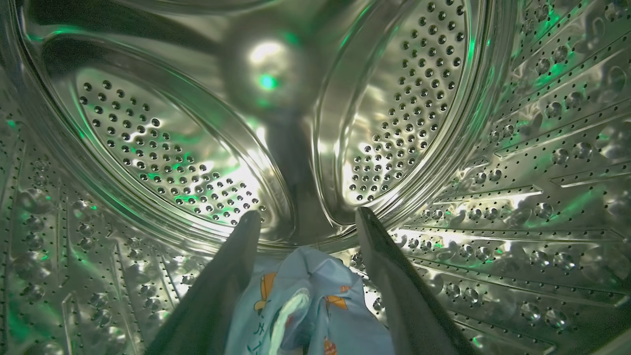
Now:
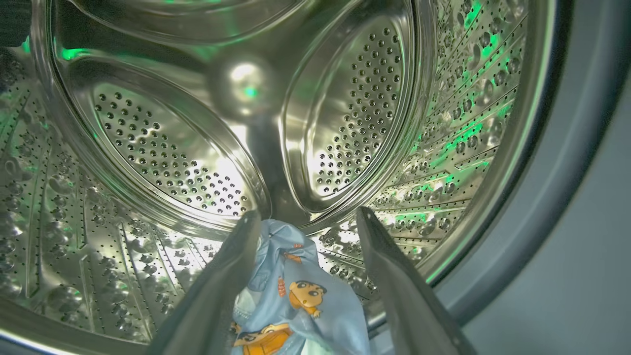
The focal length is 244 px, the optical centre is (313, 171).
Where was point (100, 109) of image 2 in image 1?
[85, 102]
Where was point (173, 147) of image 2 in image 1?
[177, 148]
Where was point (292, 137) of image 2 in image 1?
[325, 136]
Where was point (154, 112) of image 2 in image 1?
[152, 105]
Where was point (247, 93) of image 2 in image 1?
[269, 81]
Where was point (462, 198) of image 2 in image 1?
[567, 227]
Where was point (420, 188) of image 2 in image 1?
[493, 204]
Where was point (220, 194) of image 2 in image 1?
[234, 203]
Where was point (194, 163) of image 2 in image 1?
[203, 168]
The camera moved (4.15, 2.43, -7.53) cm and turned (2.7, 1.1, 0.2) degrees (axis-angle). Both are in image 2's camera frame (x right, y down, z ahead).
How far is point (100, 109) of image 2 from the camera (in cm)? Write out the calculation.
Match in image 1: (85, 102)
Lens distortion: too large to triangulate
Estimated depth: about 35.1 cm
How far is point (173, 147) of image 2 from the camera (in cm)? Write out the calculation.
Match in image 1: (177, 148)
Lens distortion: small
Corrected for the turn = (177, 148) rotated by (-2.7, -1.1, -0.2) degrees = (171, 160)
Parallax in y = 160 - 147 = 13 px
Pixels from centre = 160 - 171 = -11 px
Depth = (focal length * move down - pixels from centre * move ahead) / parallax = (244 * 2.43 - (-11) * (-7.53)) / 13 = (592.92 - 82.83) / 13 = 510.09 / 13 = 39.2 cm
